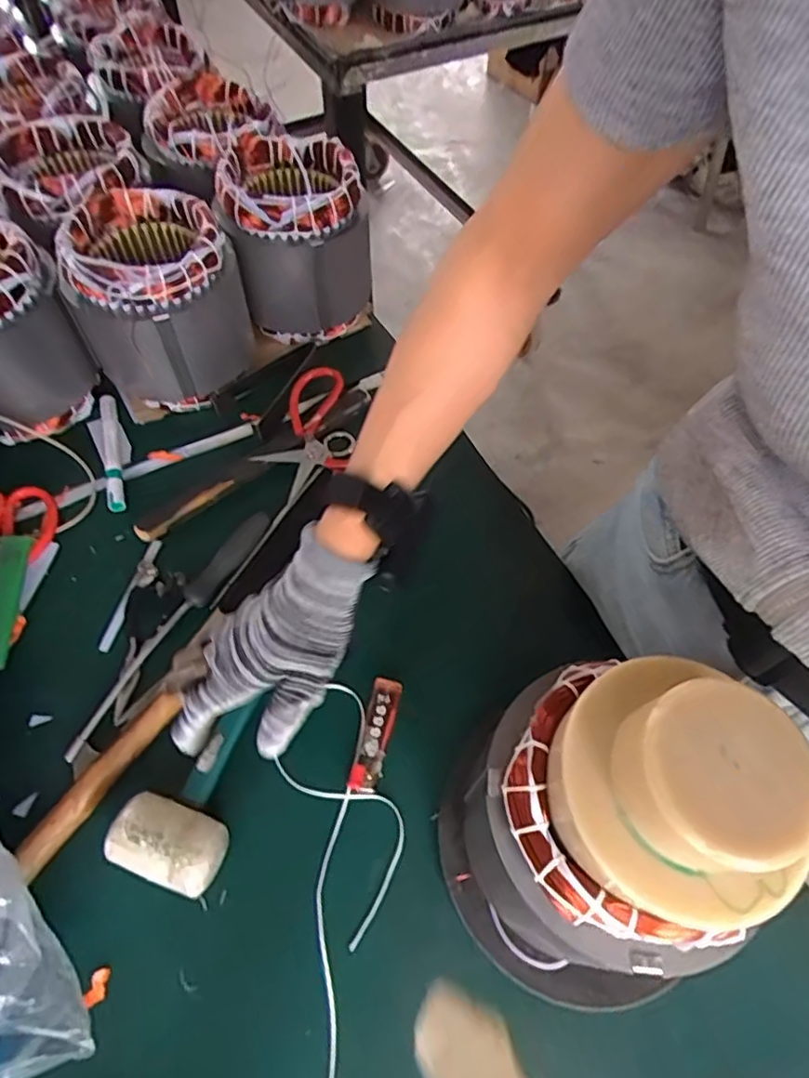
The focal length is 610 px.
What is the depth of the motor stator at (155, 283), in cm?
57.8
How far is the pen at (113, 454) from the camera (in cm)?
59.0
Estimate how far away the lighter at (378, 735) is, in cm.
47.7
